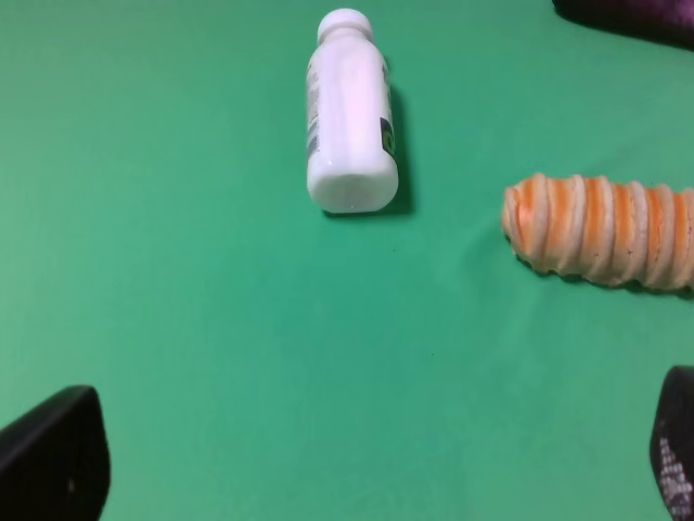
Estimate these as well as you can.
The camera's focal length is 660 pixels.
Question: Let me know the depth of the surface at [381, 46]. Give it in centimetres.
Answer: Somewhere near 37.3 centimetres.

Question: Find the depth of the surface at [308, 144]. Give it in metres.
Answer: It's about 0.309 metres away.

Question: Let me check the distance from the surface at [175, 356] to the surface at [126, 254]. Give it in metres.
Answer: I'd say 0.058 metres.

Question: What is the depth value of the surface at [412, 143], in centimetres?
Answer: Close to 34.3 centimetres.

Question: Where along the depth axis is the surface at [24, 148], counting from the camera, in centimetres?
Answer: 33.8 centimetres from the camera.

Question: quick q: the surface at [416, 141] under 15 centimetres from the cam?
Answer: no

